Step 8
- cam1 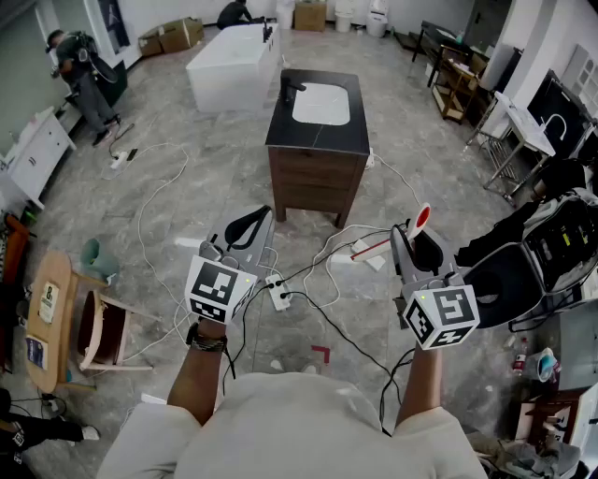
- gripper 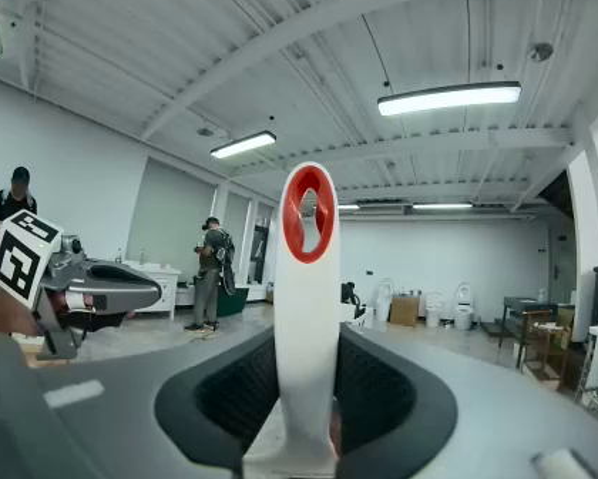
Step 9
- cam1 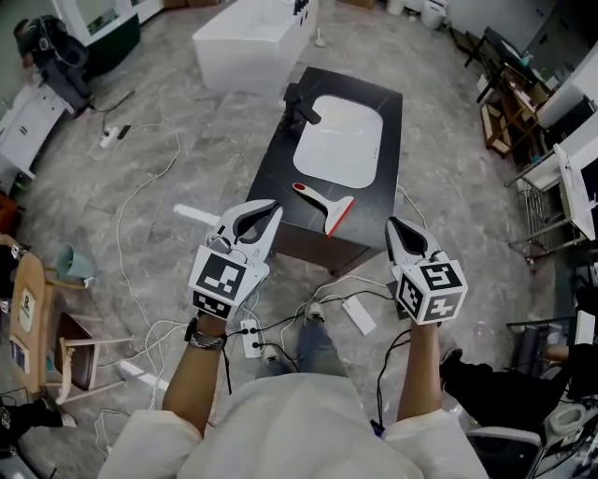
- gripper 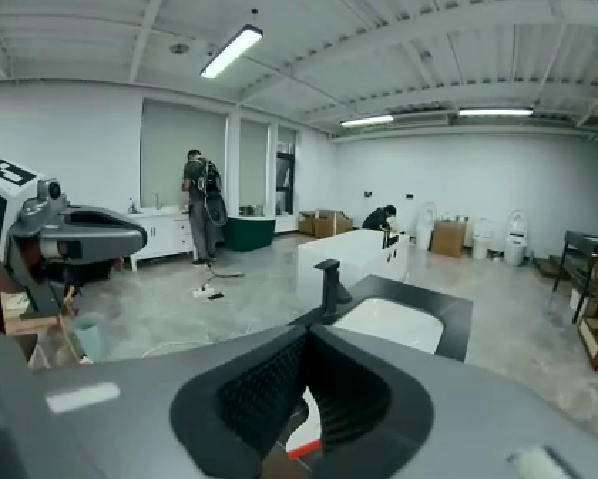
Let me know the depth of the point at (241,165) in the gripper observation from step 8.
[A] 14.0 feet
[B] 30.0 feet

[A]

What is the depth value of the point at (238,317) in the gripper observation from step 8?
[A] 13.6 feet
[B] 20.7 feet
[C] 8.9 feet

[A]

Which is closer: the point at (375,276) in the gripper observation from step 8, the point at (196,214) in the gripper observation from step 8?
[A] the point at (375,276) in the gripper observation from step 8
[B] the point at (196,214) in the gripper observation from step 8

[B]

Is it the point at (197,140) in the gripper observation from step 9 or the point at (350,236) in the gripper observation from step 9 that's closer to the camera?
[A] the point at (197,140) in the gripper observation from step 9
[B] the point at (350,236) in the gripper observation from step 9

[B]

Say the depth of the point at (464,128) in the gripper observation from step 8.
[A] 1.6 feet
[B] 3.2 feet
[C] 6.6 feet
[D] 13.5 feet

[C]

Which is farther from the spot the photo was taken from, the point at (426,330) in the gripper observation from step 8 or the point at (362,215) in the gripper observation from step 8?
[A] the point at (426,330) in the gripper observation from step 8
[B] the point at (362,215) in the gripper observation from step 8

[B]

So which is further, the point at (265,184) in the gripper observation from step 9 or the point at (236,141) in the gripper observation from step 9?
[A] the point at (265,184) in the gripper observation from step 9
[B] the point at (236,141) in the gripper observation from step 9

[A]

